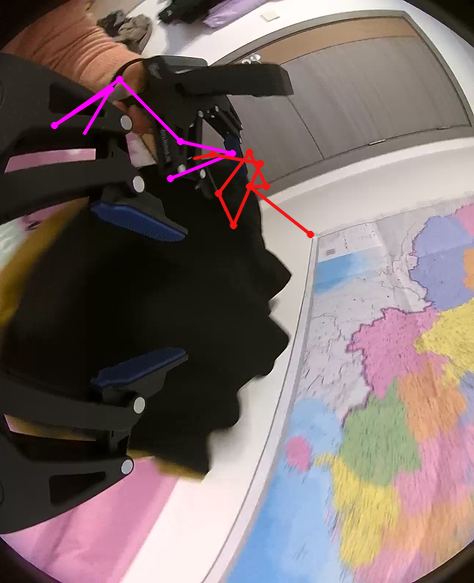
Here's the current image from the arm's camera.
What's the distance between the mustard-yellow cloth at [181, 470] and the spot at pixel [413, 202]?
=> 707 millimeters.
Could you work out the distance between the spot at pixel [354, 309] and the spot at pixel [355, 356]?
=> 81 millimeters.
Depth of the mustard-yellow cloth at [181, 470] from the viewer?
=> 159 millimeters.
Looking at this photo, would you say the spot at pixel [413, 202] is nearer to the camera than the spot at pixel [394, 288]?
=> No.
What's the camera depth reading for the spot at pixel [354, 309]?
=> 282 millimeters.
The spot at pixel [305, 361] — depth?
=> 260 millimeters.
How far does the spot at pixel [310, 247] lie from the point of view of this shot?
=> 512 millimeters.
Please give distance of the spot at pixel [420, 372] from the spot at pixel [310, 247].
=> 403 millimeters.
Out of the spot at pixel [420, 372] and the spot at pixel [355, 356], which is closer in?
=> The spot at pixel [420, 372].
